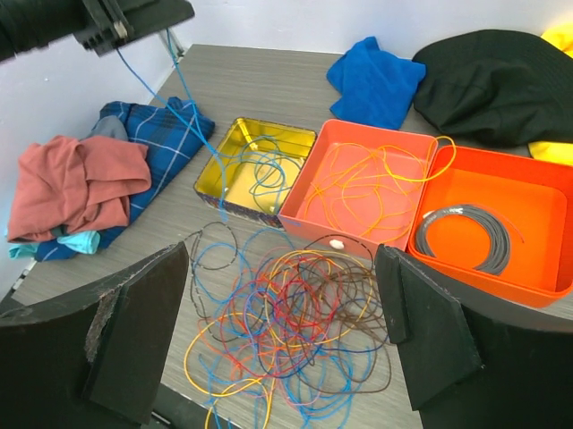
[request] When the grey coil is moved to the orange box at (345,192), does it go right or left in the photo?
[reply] left
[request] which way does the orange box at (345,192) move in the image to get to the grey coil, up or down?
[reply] down
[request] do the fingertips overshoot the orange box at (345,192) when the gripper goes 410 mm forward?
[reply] yes
